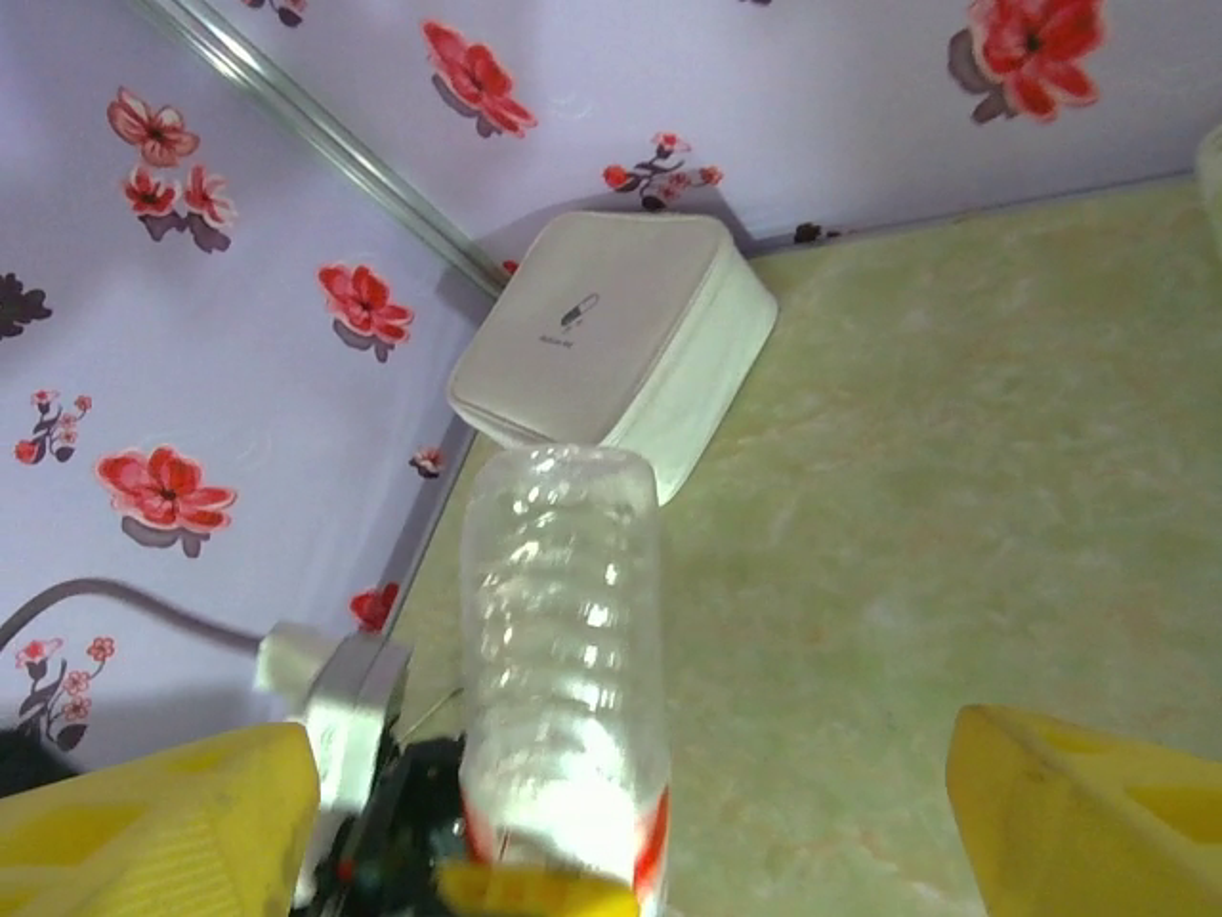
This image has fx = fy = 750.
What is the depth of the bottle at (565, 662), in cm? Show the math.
True size ≈ 13.1 cm
Edge pixels: (565, 446), (565, 866)
Apparent size = 866 − 446 = 420 px
Depth = focal length × true size / apparent size = 750 × 13.1 / 420 = 23.4 cm
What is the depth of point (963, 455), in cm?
46.8
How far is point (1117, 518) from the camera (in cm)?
39.9
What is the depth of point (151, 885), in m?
0.063
